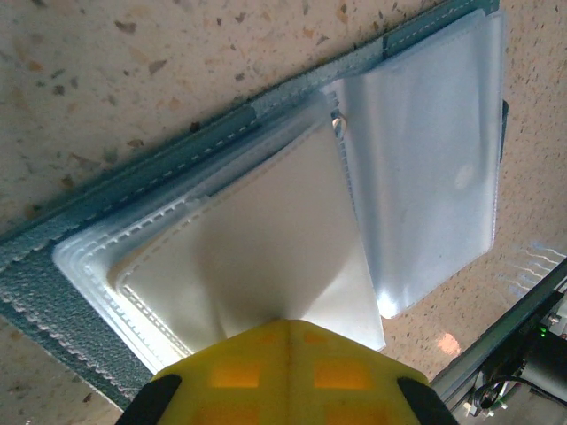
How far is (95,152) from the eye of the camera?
0.202 feet

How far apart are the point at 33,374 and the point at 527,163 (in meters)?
0.24

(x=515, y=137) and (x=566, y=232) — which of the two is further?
(x=566, y=232)

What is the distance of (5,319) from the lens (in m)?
0.06

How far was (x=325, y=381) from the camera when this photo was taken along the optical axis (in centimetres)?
6.5

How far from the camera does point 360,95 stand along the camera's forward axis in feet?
0.29

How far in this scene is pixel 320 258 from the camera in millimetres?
94

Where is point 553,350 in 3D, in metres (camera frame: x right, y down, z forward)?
(0.275, 0.141, 0.348)

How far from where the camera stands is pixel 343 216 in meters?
0.10

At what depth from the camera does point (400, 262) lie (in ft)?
0.40

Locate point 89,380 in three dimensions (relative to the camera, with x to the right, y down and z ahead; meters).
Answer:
(-0.043, 0.037, 0.076)

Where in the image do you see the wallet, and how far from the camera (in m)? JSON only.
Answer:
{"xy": [267, 230], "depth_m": 0.081}

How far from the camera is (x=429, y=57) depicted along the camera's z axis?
0.312 feet

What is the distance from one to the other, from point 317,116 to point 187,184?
36 millimetres

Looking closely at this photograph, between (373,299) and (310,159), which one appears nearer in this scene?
(310,159)

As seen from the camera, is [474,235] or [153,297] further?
[474,235]

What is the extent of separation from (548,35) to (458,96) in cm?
9.5
